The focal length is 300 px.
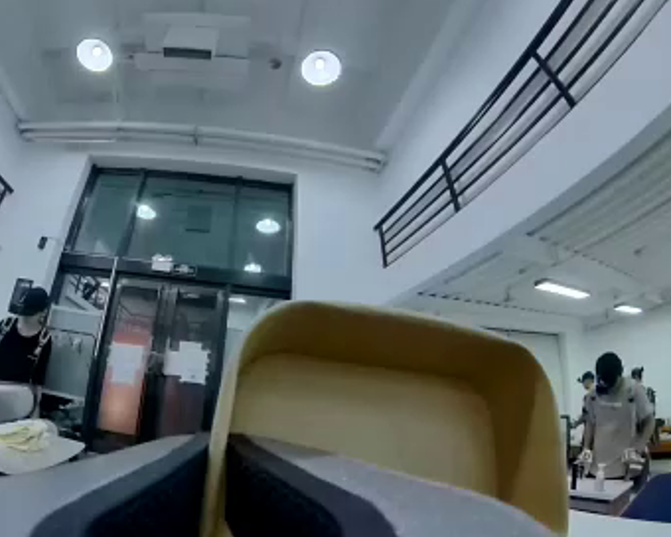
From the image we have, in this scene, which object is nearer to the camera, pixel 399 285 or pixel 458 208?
pixel 458 208

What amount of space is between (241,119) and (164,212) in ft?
6.526

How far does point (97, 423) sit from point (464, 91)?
19.074 feet

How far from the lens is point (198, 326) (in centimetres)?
353.2

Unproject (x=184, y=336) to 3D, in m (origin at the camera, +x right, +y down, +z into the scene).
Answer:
(-1.883, 0.882, 3.419)

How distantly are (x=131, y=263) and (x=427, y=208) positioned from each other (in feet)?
12.681

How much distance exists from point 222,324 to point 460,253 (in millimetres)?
2844

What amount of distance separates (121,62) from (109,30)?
1.604ft

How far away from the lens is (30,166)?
3090mm

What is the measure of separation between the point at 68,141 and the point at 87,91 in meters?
0.891

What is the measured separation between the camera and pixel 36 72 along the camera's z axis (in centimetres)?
264.4

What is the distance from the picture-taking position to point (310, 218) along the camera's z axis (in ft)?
14.517

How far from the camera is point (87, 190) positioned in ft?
11.804

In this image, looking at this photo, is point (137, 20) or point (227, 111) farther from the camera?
point (227, 111)

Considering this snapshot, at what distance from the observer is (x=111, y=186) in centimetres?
383.2

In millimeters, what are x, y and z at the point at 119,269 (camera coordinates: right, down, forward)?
(-2867, -28, 3323)

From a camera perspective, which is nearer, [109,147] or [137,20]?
[137,20]

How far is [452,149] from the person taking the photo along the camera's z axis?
3286 millimetres

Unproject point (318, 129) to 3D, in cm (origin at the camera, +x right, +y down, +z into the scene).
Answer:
(-17.2, -225.7, 481.3)

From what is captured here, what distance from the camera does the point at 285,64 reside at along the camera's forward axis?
3902 mm

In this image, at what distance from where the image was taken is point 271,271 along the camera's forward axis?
4240 mm
